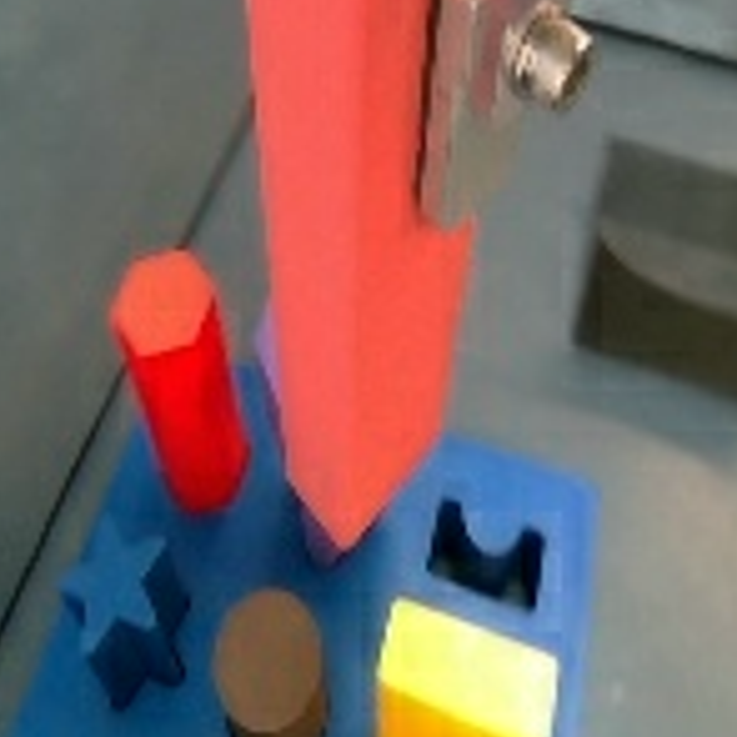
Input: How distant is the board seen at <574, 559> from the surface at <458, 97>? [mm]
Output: 275
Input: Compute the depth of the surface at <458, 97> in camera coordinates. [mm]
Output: 127
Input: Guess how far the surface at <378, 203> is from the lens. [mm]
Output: 140
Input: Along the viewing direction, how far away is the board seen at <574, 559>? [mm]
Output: 371
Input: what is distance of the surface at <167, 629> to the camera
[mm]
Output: 347
